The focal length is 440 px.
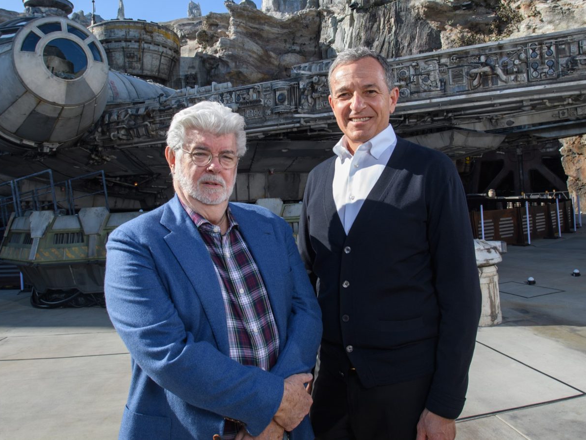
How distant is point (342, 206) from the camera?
2046mm

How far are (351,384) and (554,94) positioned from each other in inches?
440

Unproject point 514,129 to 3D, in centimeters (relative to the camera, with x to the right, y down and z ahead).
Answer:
(738, -300, 1427)

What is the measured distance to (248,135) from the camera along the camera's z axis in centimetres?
1200

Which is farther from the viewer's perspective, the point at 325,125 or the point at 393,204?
the point at 325,125

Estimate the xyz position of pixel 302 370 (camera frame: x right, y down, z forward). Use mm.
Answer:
(39, 627, 1830)

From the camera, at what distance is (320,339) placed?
6.44 ft

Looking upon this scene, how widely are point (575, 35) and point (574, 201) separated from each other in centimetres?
2115

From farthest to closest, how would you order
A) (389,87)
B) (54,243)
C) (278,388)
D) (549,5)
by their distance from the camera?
(549,5) > (54,243) > (389,87) > (278,388)

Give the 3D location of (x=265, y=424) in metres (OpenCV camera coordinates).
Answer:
(-0.10, 0.76, 1.65)

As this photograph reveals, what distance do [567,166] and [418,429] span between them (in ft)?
106

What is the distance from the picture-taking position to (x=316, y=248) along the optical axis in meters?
2.13

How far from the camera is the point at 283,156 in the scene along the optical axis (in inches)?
530

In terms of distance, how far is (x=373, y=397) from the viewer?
1826mm

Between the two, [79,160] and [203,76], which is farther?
[203,76]

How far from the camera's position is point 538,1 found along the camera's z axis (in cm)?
2018

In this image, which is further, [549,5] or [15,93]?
[549,5]

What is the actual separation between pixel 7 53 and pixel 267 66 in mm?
31636

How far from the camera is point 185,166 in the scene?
193cm

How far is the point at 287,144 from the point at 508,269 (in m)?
6.88

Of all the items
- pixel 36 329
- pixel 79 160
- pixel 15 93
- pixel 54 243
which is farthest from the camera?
pixel 79 160

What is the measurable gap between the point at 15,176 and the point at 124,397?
46.2 feet

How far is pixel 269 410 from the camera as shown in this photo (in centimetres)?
164
